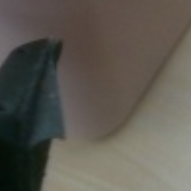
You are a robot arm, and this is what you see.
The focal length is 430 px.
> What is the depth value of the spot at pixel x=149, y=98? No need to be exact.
~8 inches
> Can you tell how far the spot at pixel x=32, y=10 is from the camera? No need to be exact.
~4 inches
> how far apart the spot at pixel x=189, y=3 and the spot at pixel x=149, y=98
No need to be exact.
~2 inches
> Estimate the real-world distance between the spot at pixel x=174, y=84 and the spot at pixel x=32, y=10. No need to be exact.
~4 inches
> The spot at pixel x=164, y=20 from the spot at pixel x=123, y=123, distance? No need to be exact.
~2 inches
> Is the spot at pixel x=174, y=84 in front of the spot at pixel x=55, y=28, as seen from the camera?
no
